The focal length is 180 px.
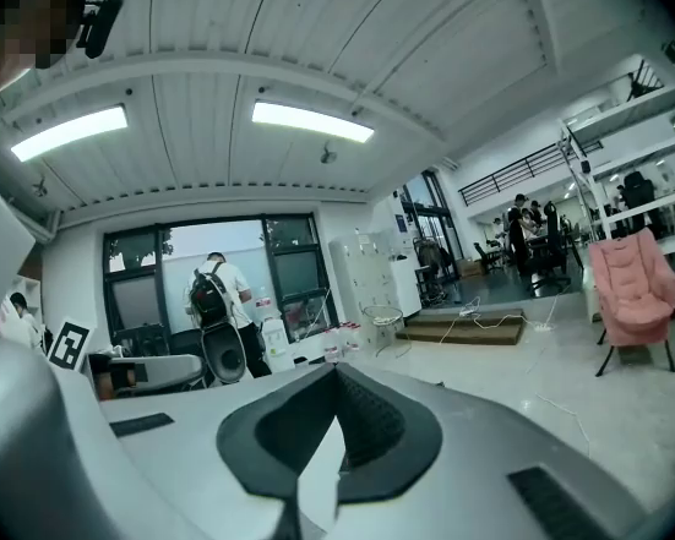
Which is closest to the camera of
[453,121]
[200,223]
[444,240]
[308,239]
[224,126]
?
[224,126]

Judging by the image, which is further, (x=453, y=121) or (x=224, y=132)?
(x=453, y=121)

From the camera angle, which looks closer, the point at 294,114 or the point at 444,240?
the point at 294,114

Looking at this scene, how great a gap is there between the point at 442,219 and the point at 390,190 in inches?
165.19

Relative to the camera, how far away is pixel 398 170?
124.39 inches

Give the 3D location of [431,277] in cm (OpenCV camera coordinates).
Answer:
(240.4, 18.3, 441.7)

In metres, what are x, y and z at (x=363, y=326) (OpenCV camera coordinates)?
(0.390, 0.855, 2.718)

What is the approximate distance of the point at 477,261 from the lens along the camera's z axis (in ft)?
18.316

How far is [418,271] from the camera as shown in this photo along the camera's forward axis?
3.993 meters

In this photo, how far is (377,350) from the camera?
2.708 meters

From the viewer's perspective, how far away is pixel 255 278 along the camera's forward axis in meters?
2.894

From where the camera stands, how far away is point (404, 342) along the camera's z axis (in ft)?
9.087

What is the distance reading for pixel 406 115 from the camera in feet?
5.876

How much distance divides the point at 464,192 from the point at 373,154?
6116mm

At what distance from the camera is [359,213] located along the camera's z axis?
3.887 meters

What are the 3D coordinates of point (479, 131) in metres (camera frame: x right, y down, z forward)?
(2.178, -2.138, 2.027)

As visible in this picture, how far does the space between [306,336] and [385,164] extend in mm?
3338

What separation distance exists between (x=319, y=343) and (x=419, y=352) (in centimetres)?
152.2

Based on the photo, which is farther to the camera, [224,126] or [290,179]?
[290,179]

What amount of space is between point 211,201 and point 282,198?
1.135 metres

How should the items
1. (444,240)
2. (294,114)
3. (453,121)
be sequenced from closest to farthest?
(294,114)
(453,121)
(444,240)

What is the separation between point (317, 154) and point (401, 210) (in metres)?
2.984

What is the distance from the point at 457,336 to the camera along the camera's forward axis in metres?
2.146
